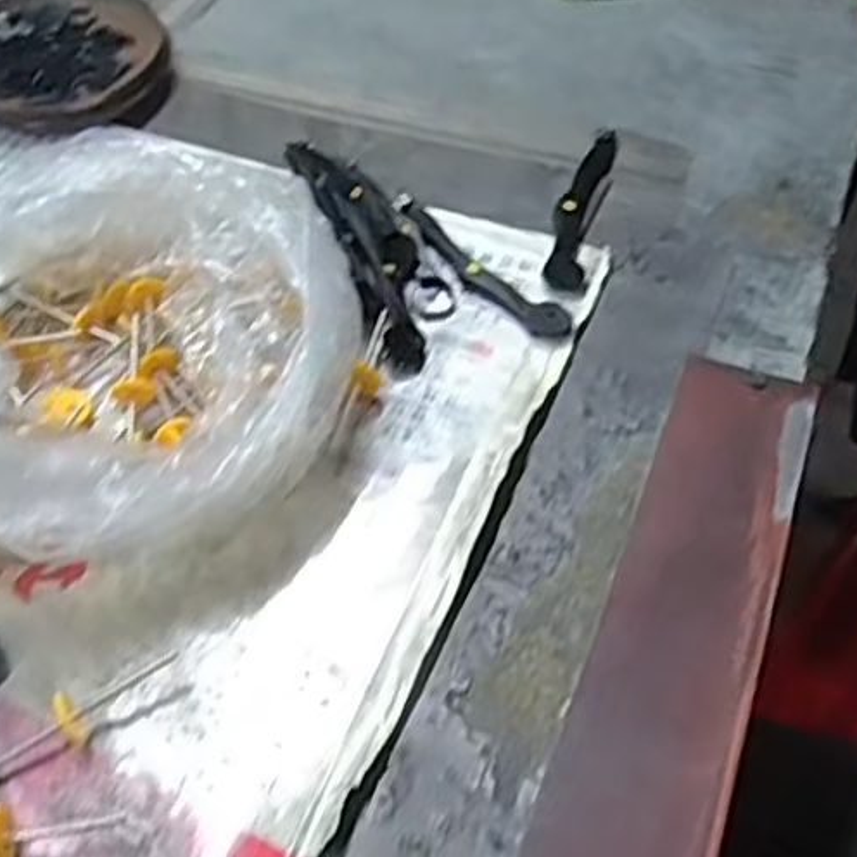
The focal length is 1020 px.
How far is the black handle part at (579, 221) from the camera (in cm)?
46.9
